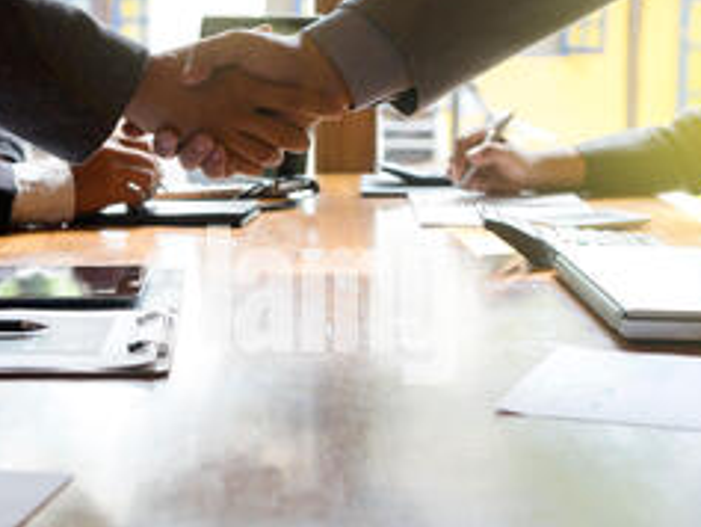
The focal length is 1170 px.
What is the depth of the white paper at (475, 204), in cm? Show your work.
Edge pixels: (410, 208), (588, 208)
True size ≈ 28.0 cm
Apparent size = 588 - 410 = 178 px
Depth = focal length · true size / apparent size = 1170 · 28.0 / 178 = 184.0 cm
